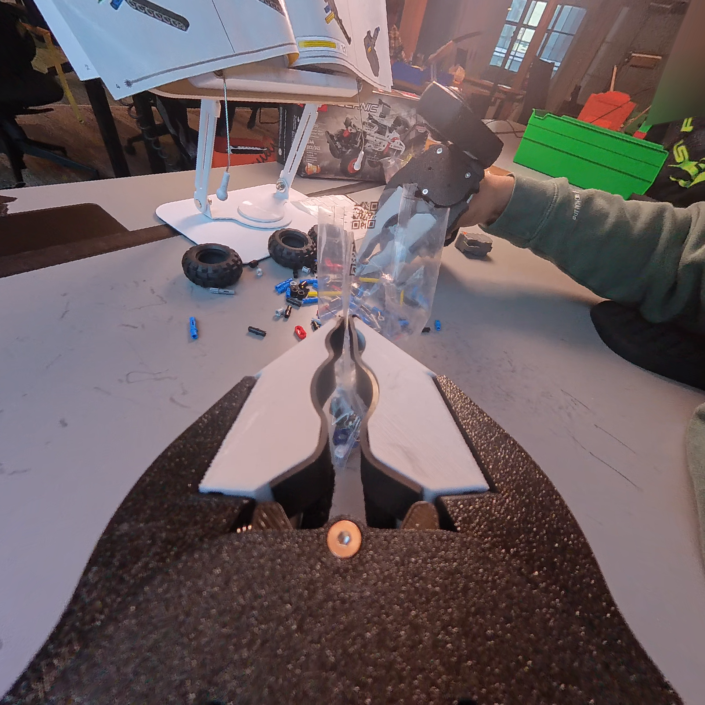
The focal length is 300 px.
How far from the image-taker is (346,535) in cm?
5.4

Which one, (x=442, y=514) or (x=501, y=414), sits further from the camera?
(x=501, y=414)

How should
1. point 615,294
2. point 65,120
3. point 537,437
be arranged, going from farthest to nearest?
point 65,120 → point 615,294 → point 537,437

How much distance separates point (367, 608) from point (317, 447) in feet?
0.112

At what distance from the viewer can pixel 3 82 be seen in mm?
1323

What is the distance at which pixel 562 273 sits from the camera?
49.3 cm

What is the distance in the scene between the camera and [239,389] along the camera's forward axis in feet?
0.300

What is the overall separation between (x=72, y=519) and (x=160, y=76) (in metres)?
0.285

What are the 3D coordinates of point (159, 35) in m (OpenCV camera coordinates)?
(-0.130, -0.214, 0.199)

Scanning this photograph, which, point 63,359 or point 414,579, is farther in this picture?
point 63,359

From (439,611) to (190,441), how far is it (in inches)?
2.52

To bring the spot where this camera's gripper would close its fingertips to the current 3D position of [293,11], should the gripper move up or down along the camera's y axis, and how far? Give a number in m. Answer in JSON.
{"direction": "up", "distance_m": 0.292}

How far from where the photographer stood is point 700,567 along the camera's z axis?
204 millimetres

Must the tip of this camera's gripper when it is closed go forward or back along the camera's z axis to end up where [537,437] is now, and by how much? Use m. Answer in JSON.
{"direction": "forward", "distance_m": 0.101}

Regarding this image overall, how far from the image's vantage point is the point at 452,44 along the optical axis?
2729mm

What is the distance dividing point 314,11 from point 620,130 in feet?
10.512

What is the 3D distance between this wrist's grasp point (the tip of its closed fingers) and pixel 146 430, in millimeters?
157

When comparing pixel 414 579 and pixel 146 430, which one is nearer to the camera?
pixel 414 579

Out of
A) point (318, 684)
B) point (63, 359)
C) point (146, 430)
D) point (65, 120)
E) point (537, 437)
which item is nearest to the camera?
point (318, 684)

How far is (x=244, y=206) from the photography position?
1.343ft

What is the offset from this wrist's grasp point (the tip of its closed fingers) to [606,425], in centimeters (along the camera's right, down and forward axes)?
(23.8, 8.3, 12.5)

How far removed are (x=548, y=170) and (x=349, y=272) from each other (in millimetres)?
847

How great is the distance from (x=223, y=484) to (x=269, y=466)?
10 millimetres

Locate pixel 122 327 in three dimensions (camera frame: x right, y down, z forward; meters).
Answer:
(-0.192, -0.021, 0.248)

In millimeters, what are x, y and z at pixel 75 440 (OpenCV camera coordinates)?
(-172, 54, 183)

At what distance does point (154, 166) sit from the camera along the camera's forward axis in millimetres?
1643

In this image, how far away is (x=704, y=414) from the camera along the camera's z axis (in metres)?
0.308
